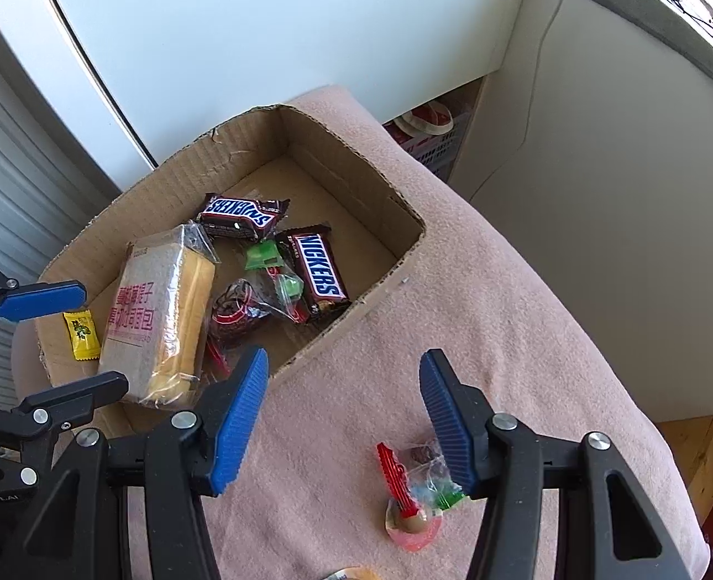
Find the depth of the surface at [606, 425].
around 20.5 cm

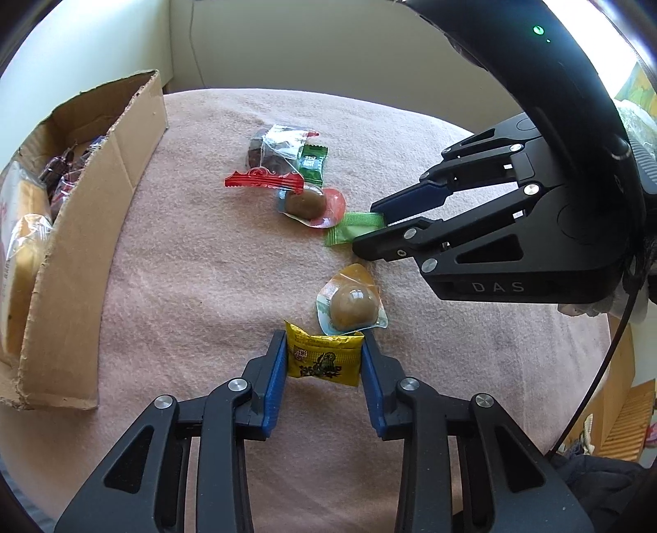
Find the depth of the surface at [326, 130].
around 20.7 cm

